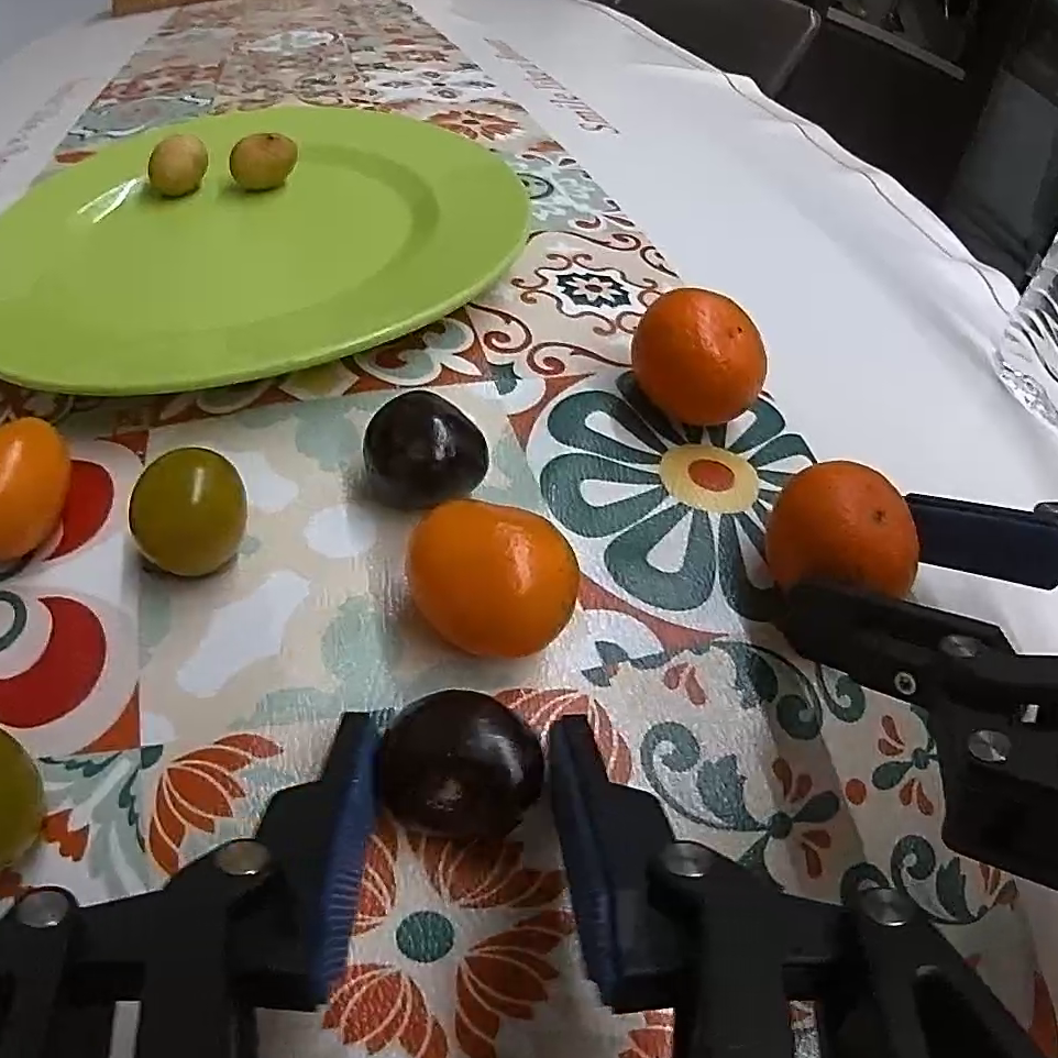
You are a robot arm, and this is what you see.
To centre the green plate at <95, 288> in the next shot, should the wrist yaw left or right?
left
If one sentence says the green plate at <95, 288> is not left of centre and another says the green plate at <95, 288> is not right of centre, which sentence is wrong, the second or the first?
the first
